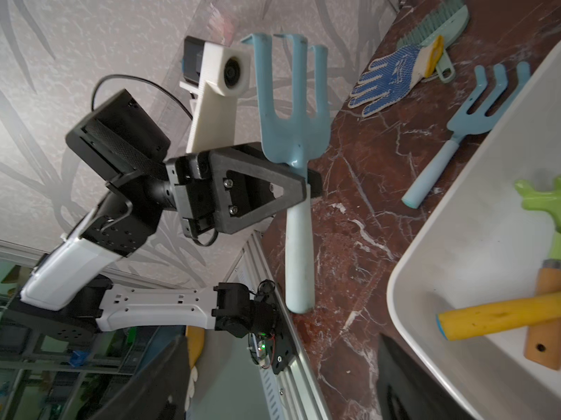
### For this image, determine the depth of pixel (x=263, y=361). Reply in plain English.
The camera depth at pixel (x=263, y=361) is 19.9 in.

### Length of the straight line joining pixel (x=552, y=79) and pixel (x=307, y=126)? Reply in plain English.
The distance separating pixel (x=552, y=79) and pixel (x=307, y=126) is roughly 10.5 in.

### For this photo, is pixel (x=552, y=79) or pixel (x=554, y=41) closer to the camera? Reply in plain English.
Comparing pixel (x=552, y=79) with pixel (x=554, y=41), the nearer to the camera is pixel (x=552, y=79).

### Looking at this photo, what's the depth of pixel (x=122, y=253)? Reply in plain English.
The distance between the lens and pixel (x=122, y=253) is 11.2 in.

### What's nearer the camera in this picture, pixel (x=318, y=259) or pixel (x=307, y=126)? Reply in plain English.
Comparing pixel (x=318, y=259) and pixel (x=307, y=126), the smaller distance from the camera belongs to pixel (x=307, y=126).

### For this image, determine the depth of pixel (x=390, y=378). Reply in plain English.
Pixel (x=390, y=378) appears at a camera distance of 3.3 in.

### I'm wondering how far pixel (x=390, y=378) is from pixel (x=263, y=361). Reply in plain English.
The segment joining pixel (x=263, y=361) and pixel (x=390, y=378) has a length of 19.5 in.

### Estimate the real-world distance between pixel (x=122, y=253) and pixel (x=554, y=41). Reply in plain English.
In the real scene, pixel (x=122, y=253) and pixel (x=554, y=41) are separated by 23.2 in, point to point.

